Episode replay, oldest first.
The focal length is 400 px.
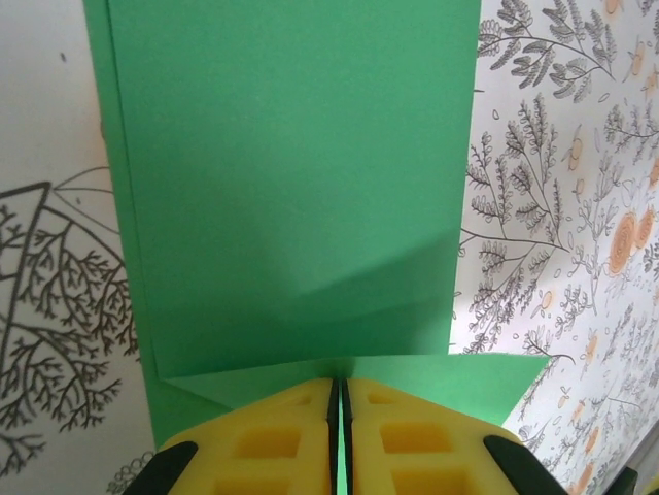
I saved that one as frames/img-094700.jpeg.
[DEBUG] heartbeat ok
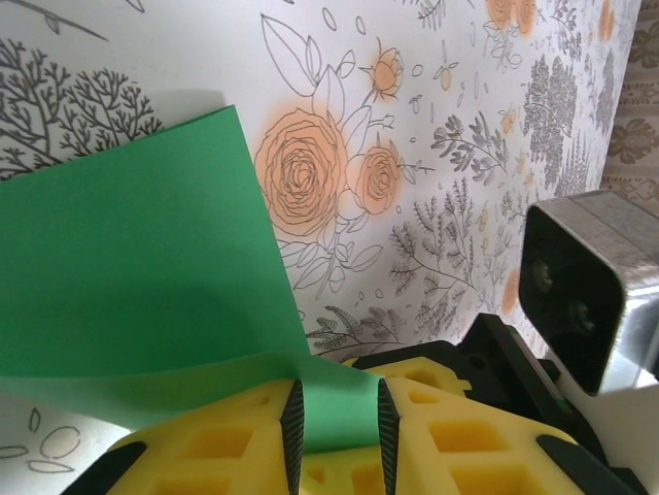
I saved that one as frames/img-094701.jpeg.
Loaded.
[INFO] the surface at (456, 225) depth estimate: 8.7 inches
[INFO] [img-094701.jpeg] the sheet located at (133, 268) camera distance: 3.5 inches
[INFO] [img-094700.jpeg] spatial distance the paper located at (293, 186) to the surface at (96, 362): 2.0 inches
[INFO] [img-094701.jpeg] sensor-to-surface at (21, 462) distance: 3.2 inches
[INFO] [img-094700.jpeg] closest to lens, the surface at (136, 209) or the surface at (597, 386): The surface at (136, 209)
